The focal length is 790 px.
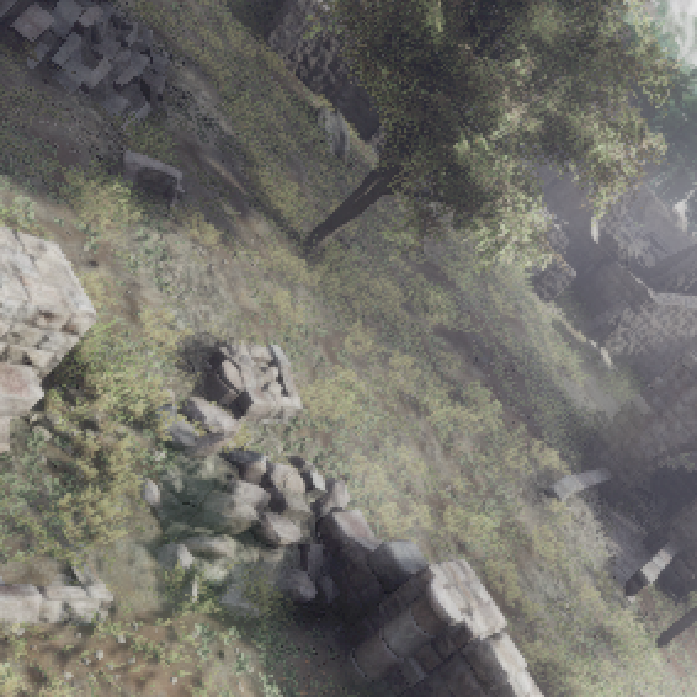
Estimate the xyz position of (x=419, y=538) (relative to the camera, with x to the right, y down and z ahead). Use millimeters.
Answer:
(1504, 3876, 15752)

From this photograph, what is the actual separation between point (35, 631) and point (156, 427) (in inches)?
159

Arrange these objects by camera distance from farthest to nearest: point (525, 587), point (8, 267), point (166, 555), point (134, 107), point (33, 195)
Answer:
point (134, 107), point (525, 587), point (33, 195), point (166, 555), point (8, 267)

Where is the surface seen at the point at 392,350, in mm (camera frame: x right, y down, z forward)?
(1270, 118, 20526)

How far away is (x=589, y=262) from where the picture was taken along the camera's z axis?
41402 millimetres

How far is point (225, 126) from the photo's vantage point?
2214cm

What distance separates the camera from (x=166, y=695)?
9.59 m

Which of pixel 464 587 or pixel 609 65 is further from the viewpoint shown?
pixel 609 65

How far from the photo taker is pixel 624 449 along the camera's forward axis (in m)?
24.8

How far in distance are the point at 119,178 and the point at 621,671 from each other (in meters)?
14.2

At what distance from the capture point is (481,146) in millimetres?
15121

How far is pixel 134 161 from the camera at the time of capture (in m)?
16.7

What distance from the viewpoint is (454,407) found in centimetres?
2072

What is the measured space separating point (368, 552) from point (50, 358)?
17.3ft

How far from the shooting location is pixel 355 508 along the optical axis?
48.3ft

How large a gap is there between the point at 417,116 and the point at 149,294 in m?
6.22

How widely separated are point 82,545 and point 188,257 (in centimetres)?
750

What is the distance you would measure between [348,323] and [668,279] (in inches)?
1364

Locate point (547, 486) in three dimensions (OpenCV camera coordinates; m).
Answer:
(5.42, 3.73, 20.43)

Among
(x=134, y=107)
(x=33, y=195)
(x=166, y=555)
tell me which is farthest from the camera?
(x=134, y=107)

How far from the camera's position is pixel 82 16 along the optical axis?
60.9ft

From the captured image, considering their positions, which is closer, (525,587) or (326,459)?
(326,459)

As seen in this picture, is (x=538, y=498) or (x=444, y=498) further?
(x=538, y=498)
